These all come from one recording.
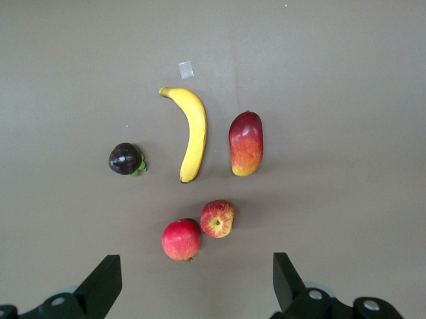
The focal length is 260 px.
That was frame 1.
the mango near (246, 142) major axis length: 117 mm.
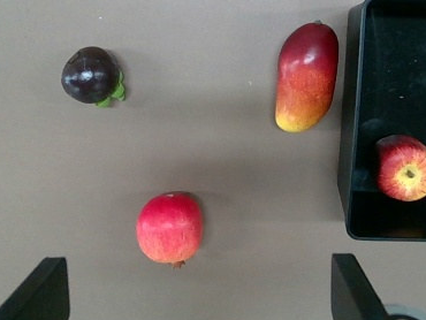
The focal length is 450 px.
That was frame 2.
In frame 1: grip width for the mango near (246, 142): 61 mm.
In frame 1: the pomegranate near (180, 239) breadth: 77 mm.
